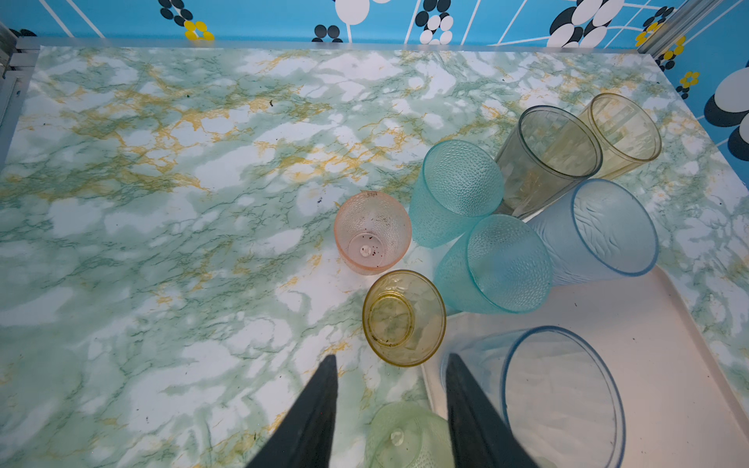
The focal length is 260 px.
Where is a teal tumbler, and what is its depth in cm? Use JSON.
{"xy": [492, 275], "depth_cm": 21.5}
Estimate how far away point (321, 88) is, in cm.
39.6
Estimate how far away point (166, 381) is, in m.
0.24
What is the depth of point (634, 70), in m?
0.58
